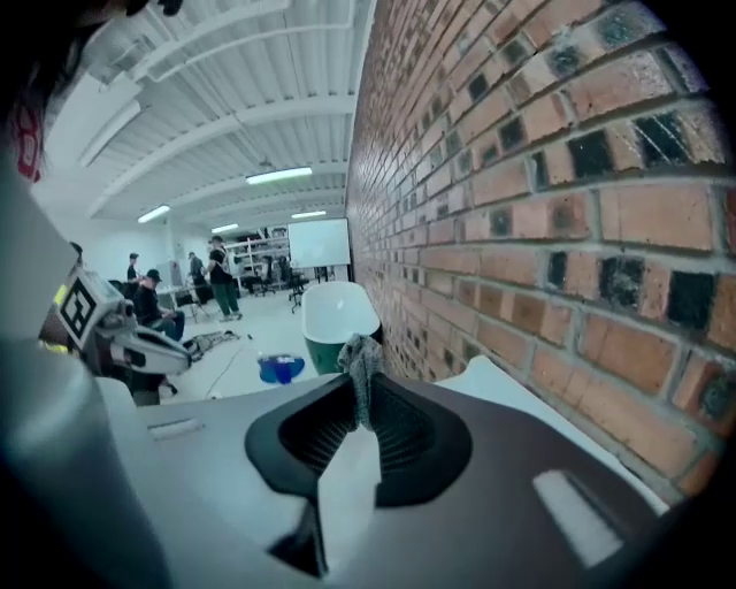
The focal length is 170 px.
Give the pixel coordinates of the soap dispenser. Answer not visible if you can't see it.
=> not visible
